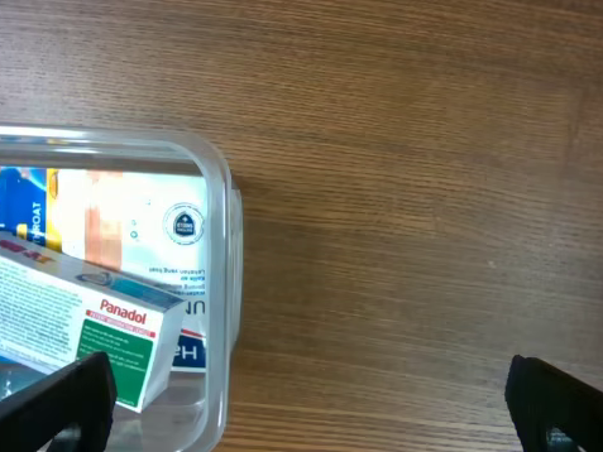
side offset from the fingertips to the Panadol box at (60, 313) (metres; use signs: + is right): -0.12
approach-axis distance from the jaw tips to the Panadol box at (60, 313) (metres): 0.08
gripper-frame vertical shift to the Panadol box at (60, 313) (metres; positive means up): -0.04
